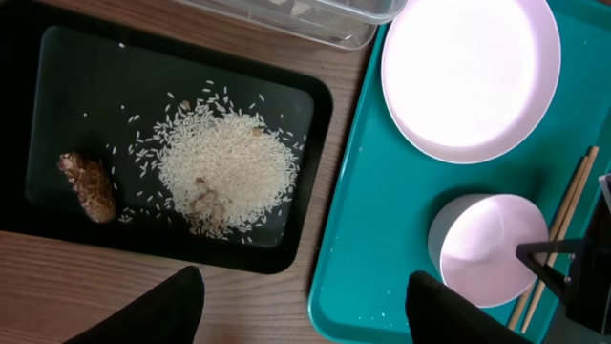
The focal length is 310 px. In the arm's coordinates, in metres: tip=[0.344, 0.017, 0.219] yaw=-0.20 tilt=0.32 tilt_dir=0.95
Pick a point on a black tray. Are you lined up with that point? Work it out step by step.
Black tray: pixel (88, 75)
Where the gripper would land: (275, 171)
Gap right in the picture ~ -0.168 m
Gap up in the picture ~ 0.088 m
Picture right, in the arm's axes = (cos(yaw), sin(yaw)) = (cos(-0.20), sin(-0.20)) = (0.980, -0.199)
Picture up, in the arm's axes = (-sin(yaw), cos(yaw)) = (0.199, 0.980)
Move = gap right * picture right + gap up * picture up = -0.168 * (0.980, -0.199) + 0.088 * (0.199, 0.980) = (-0.147, 0.120) m
Target = tip + move = (0.344, 0.017) + (-0.147, 0.120) = (0.197, 0.137) m
Length of the move = sqrt((-0.147)**2 + 0.120**2) = 0.190 m
Lined up (within 0.02 m)? 0.190 >= 0.02, so no
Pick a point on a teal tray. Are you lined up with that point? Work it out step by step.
Teal tray: pixel (397, 185)
Where the gripper would land: (275, 171)
Gap right in the picture ~ 0.131 m
Gap up in the picture ~ -0.017 m
Picture right, in the arm's axes = (cos(yaw), sin(yaw)) = (cos(-0.20), sin(-0.20)) = (0.980, -0.199)
Picture up, in the arm's axes = (-sin(yaw), cos(yaw)) = (0.199, 0.980)
Move = gap right * picture right + gap up * picture up = 0.131 * (0.980, -0.199) + (-0.017) * (0.199, 0.980) = (0.125, -0.043) m
Target = tip + move = (0.344, 0.017) + (0.125, -0.043) = (0.469, -0.026) m
Length of the move = sqrt(0.125**2 + (-0.043)**2) = 0.132 m
Lined up (within 0.02 m)? 0.132 >= 0.02, so no
